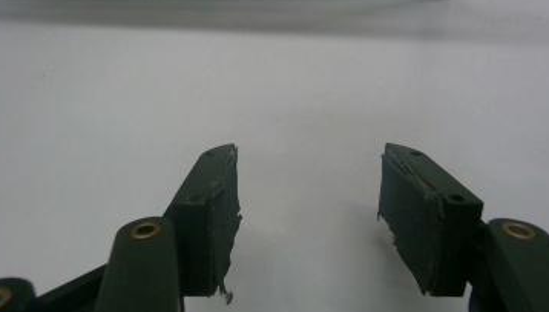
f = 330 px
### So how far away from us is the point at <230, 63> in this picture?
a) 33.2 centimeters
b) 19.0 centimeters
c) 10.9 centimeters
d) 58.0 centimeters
b) 19.0 centimeters

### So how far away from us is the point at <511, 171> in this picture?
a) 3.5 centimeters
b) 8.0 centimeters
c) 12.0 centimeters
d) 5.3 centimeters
c) 12.0 centimeters

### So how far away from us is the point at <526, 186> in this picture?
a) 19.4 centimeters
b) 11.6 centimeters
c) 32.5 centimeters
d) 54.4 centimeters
b) 11.6 centimeters

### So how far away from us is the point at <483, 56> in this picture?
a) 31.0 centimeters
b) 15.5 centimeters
b) 15.5 centimeters

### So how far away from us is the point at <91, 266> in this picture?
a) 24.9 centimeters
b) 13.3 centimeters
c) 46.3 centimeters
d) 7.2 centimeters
b) 13.3 centimeters

